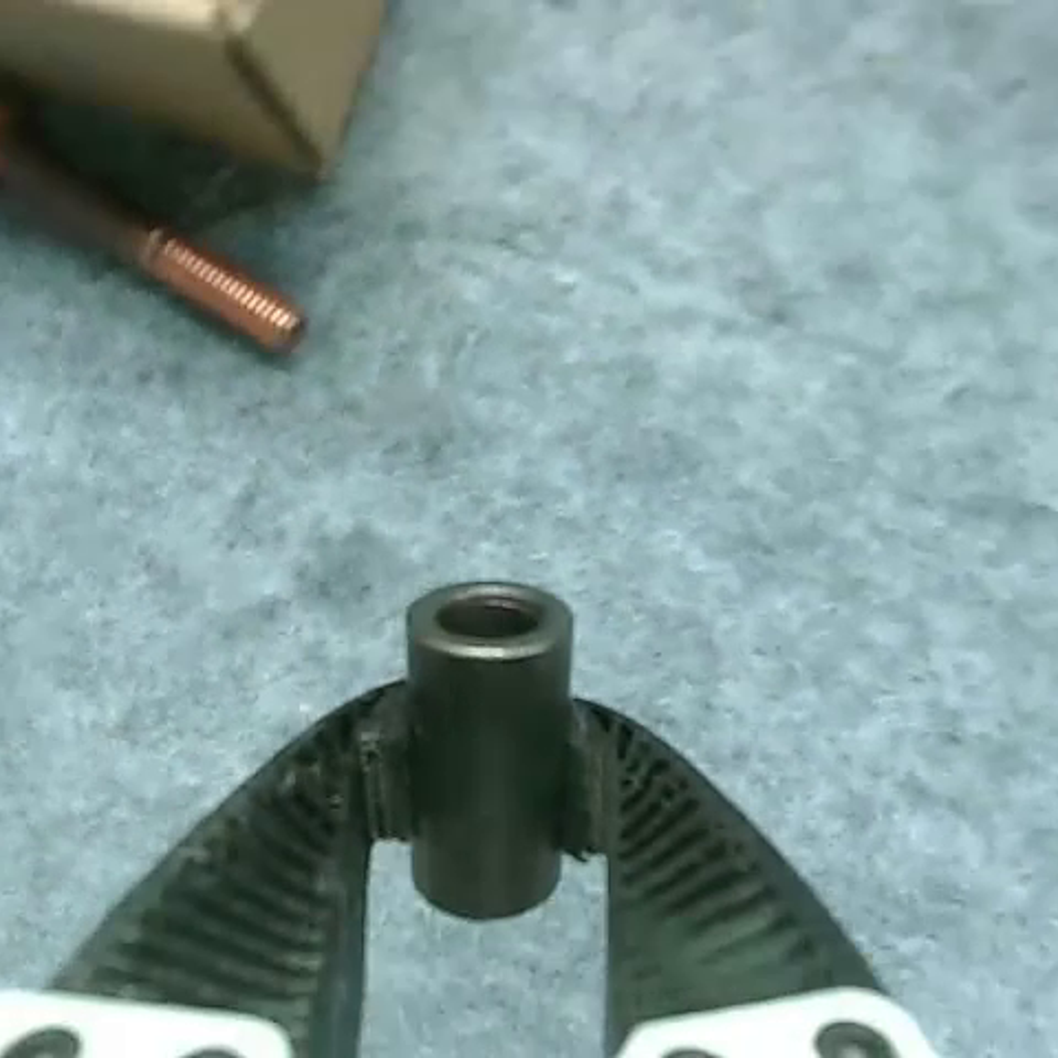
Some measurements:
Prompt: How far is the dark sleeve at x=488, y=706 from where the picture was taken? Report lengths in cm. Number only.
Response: 10.5

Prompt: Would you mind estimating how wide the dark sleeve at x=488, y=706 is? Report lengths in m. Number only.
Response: 0.019

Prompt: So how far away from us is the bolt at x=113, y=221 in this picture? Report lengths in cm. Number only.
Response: 17.9

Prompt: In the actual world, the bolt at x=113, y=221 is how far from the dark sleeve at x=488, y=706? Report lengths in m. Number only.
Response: 0.126

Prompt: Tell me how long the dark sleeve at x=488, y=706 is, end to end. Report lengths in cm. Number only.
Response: 3.9

